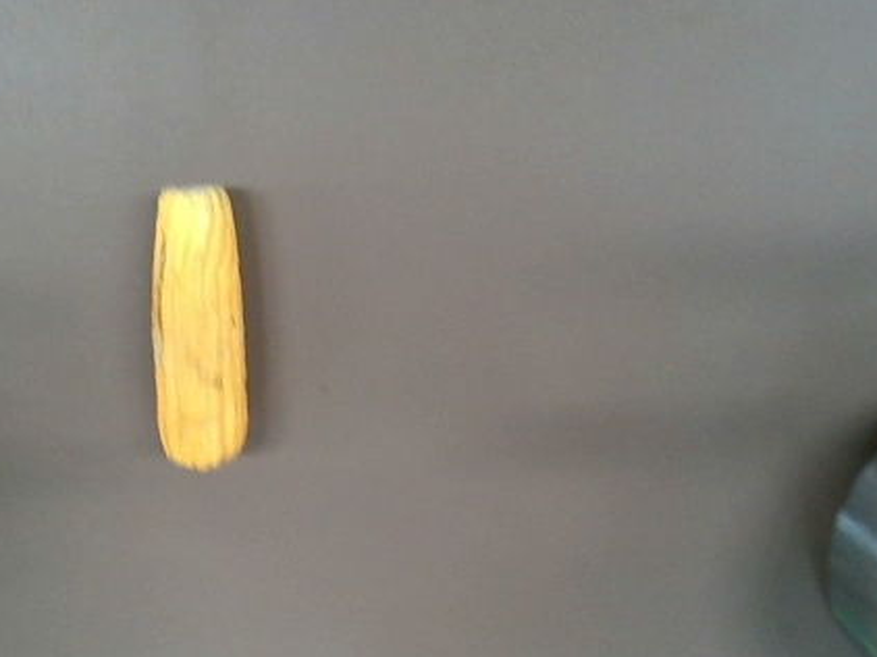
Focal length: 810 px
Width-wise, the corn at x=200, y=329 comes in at 5 centimetres.
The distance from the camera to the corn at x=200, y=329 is 44 centimetres.
